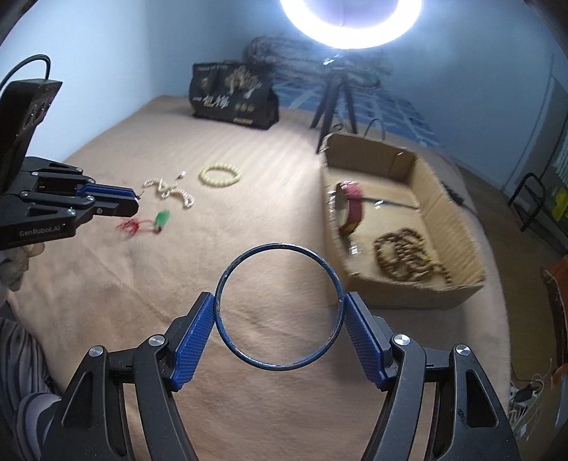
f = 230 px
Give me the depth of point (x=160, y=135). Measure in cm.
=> 42.3 centimetres
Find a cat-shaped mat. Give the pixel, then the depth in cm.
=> I can't tell, because I don't see any cat-shaped mat.
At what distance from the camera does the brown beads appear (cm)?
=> 21.9 centimetres
